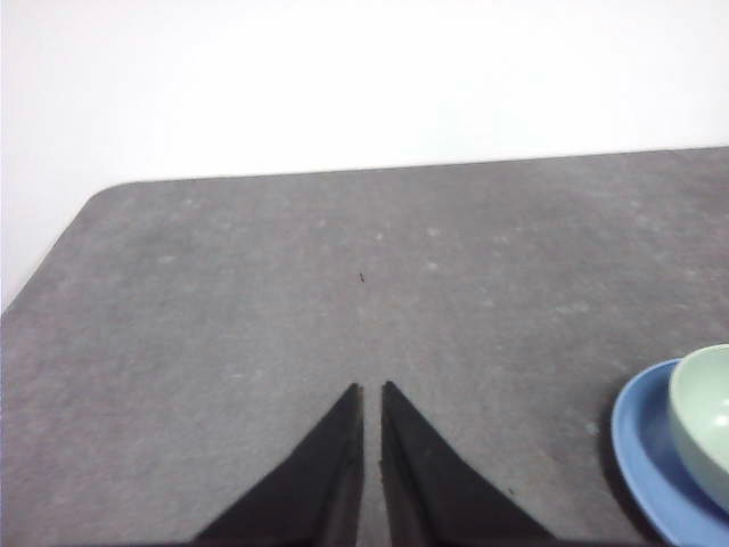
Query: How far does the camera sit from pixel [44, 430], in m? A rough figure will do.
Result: 0.38 metres
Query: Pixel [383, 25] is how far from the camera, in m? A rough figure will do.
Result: 0.66 metres
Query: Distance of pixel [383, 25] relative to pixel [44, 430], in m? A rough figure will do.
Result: 0.58 metres
